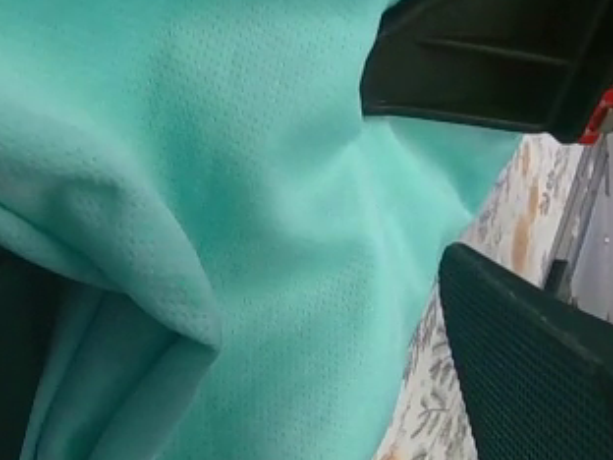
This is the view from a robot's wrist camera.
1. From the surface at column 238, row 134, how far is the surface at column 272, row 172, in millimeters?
The distance is about 12 mm.
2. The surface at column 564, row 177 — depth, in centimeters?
60.9 cm, roughly.
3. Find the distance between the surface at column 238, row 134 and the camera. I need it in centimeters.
It's roughly 14.2 cm from the lens.
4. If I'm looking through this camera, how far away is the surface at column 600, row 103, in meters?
That's 0.228 m.
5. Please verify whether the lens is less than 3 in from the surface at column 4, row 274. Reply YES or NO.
NO
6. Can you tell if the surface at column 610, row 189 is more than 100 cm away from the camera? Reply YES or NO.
NO
